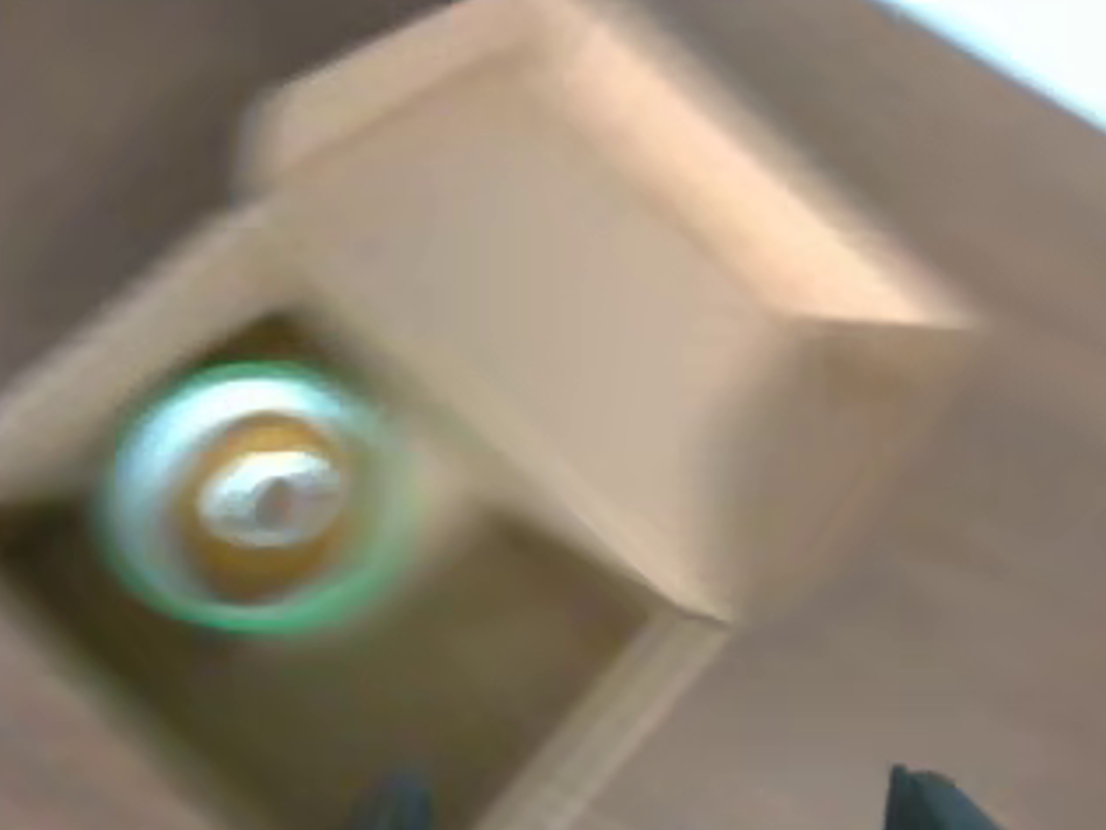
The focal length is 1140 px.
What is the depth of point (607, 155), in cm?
40.9
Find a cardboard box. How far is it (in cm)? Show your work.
Position in the image: (530, 239)
Endpoints: (147, 744), (750, 119)
Apparent size = √((750 - 147)² + (744 - 119)²) = 868 px
Real size ≈ 30.4 cm
Distance = focal length · real size / apparent size = 1140 · 30.4 / 868 = 39.9 cm
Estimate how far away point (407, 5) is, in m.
0.48
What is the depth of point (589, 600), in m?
0.44
